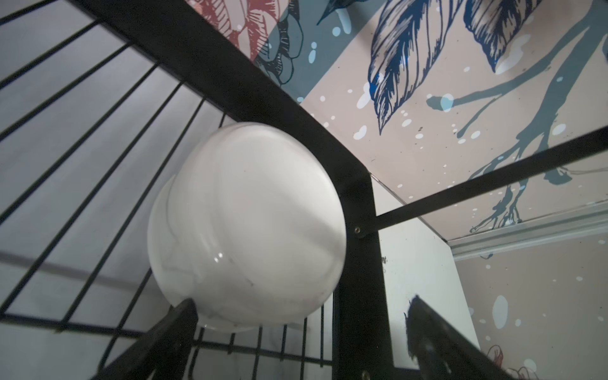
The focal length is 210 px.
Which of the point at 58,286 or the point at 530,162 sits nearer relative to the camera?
the point at 58,286

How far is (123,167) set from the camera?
132 millimetres

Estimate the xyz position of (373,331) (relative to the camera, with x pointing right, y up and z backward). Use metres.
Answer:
(0.050, -0.096, -0.153)

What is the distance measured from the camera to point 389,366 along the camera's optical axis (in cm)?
13.3

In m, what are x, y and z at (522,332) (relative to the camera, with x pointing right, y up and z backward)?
(0.455, -0.282, -0.442)

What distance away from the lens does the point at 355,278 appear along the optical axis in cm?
18.2

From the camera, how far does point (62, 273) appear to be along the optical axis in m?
0.100

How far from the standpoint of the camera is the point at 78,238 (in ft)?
0.354

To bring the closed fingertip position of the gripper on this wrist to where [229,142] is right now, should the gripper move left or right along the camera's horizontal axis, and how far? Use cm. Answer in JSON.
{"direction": "left", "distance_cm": 3.5}

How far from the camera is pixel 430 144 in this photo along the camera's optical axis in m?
0.386

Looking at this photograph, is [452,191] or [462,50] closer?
[452,191]

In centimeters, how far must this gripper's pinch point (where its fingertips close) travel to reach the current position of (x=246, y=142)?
8.0

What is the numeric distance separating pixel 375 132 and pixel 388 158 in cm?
6.7

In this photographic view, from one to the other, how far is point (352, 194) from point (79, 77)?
22.1 cm

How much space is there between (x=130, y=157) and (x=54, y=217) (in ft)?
0.152

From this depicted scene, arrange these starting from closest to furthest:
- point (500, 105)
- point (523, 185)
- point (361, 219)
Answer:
point (361, 219) → point (500, 105) → point (523, 185)

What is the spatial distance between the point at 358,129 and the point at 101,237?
0.352 meters

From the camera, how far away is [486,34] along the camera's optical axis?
0.263 meters

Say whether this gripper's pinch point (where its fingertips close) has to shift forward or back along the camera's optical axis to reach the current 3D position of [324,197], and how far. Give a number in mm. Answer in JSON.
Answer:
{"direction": "forward", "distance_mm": 40}

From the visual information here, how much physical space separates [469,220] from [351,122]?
40.6 centimetres

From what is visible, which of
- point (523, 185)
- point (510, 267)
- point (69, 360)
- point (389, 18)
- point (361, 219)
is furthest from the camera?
point (510, 267)

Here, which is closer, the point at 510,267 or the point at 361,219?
the point at 361,219

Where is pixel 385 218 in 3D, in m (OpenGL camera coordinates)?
(0.069, -0.024, -0.178)

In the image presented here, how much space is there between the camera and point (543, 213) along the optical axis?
0.473 metres

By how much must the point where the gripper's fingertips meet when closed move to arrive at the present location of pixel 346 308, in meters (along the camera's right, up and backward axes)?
(0.037, -0.044, -0.083)

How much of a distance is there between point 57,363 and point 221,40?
0.580 feet

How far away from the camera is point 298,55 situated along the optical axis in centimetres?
29.7
